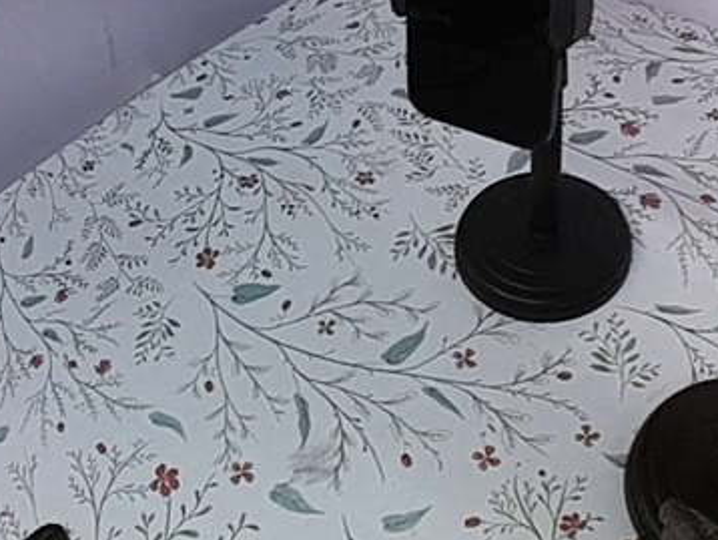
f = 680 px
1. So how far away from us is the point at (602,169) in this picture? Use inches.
Around 17.9 inches.
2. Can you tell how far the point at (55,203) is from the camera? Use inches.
Around 21.2 inches.
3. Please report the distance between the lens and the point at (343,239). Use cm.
Around 45.8 centimeters.
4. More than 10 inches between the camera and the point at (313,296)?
Yes.
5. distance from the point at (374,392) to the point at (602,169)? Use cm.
Around 22.4 centimeters.
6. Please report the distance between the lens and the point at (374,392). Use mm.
Around 382 millimeters.
